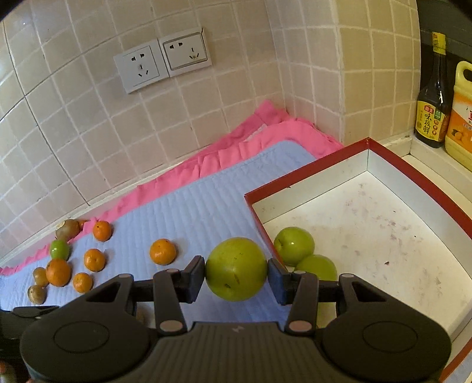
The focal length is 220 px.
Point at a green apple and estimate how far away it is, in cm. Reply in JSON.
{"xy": [236, 270], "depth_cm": 12.4}
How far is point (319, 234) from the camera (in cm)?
28.5
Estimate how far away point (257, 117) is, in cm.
46.4
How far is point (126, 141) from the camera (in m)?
0.403
